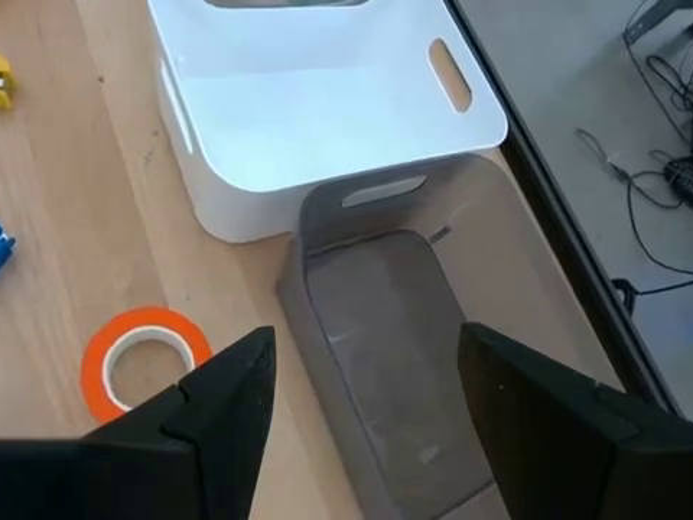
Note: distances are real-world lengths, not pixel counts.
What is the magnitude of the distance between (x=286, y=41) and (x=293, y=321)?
194mm

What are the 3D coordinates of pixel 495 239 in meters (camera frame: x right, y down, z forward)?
(0.093, -0.013, 0.298)

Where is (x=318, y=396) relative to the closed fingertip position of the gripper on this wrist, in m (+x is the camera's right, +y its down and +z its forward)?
(-0.021, 0.060, 0.162)

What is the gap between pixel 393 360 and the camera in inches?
11.84

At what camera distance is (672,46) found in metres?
2.58

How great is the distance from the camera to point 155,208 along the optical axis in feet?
0.91

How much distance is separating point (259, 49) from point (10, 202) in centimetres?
18.3

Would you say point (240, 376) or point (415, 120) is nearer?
point (240, 376)

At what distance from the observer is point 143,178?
0.920ft

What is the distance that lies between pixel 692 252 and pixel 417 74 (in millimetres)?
2108

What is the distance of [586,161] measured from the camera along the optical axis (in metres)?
1.92

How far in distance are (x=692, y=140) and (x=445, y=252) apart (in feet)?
8.42

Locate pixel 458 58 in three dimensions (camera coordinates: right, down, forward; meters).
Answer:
(0.076, -0.138, 0.324)

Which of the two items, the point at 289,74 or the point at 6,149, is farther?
the point at 289,74

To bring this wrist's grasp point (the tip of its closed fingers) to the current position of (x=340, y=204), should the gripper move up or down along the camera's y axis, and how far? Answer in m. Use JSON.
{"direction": "up", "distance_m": 0.050}

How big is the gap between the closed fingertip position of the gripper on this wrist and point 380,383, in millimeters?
192

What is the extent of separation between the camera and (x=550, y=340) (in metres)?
0.29

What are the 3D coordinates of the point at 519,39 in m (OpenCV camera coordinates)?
(0.748, -0.959, 2.070)

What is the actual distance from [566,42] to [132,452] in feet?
8.55

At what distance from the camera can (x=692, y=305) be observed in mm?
1839

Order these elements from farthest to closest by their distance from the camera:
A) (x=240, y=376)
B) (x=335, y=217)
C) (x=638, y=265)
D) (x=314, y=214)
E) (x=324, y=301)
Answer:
1. (x=638, y=265)
2. (x=324, y=301)
3. (x=335, y=217)
4. (x=314, y=214)
5. (x=240, y=376)

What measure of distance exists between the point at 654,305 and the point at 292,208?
190.5cm

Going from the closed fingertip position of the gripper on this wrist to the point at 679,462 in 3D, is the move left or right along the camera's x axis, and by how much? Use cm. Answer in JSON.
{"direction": "right", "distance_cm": 3.0}

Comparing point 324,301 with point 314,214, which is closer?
point 314,214

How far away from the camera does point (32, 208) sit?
0.25 metres

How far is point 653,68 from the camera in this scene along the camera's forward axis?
2.42 metres

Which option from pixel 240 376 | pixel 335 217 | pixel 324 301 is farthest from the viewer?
pixel 324 301
